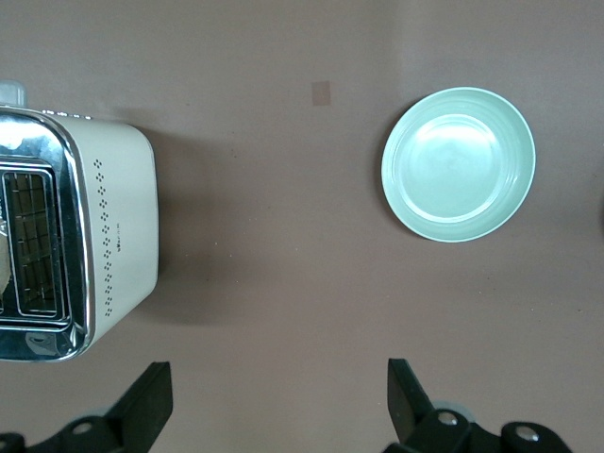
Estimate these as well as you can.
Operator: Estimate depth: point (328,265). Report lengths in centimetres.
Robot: Around 52.7 cm
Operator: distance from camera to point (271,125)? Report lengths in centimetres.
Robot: Around 48.7 cm
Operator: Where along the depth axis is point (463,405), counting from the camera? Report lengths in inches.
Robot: Around 22.5 in
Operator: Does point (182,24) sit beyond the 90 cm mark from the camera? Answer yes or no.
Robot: No
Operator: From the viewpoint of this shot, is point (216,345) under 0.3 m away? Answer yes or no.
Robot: No
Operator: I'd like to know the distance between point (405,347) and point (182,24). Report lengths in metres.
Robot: Around 0.545 m
